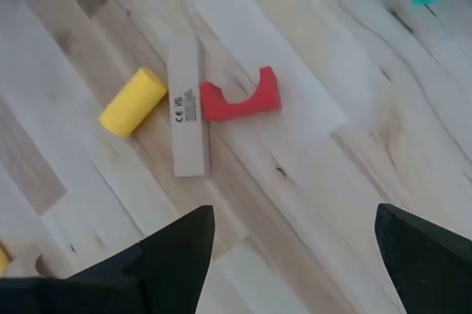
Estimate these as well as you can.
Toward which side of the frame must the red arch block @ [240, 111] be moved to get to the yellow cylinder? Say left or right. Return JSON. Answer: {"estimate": "left"}
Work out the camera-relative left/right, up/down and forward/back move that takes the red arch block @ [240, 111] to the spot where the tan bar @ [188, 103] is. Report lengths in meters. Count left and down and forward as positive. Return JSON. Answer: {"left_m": 0.048, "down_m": -0.011, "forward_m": 0.020}
